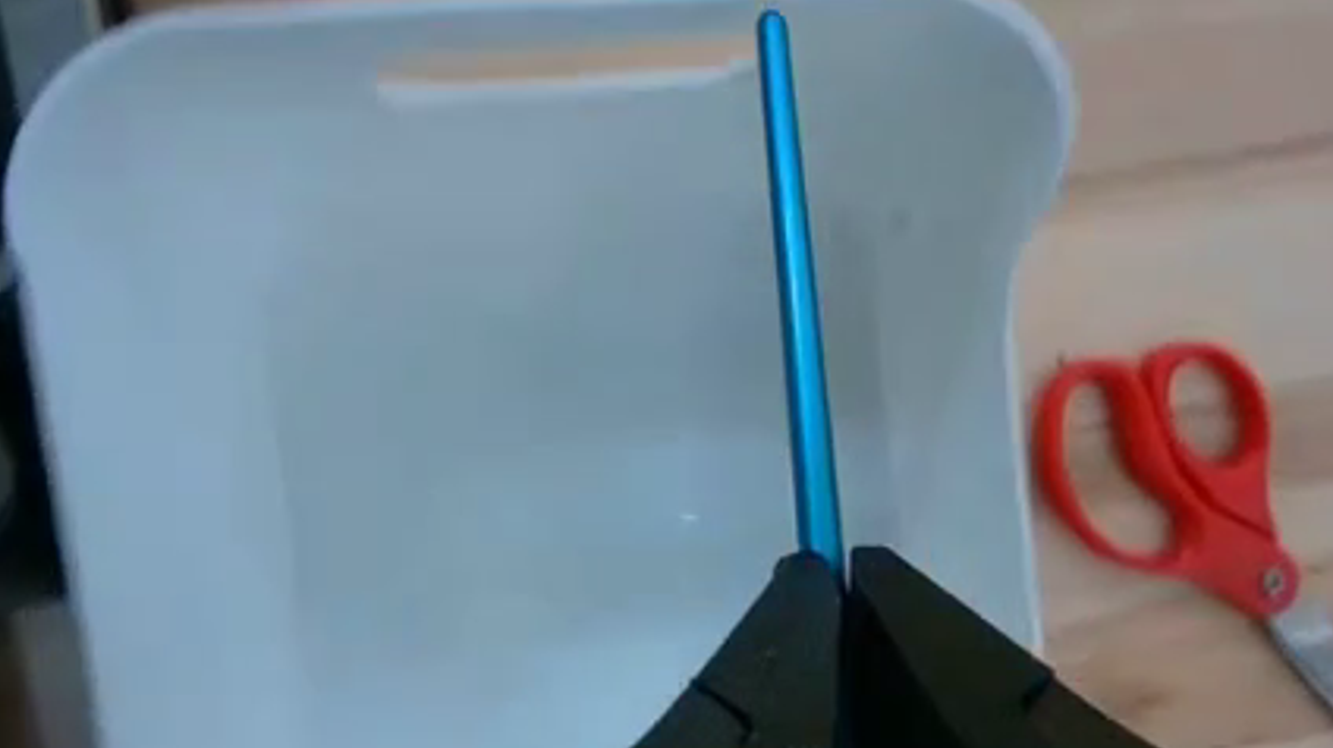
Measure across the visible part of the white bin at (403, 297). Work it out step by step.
Actual size ≈ 14.5 cm
Edge pixels: (46, 425), (1010, 375)
Size in pixels = √((1010 − 46)² + (425 − 375)²) = 965 px
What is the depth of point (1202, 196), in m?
0.239
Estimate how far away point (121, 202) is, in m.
0.156
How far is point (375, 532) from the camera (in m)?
0.208
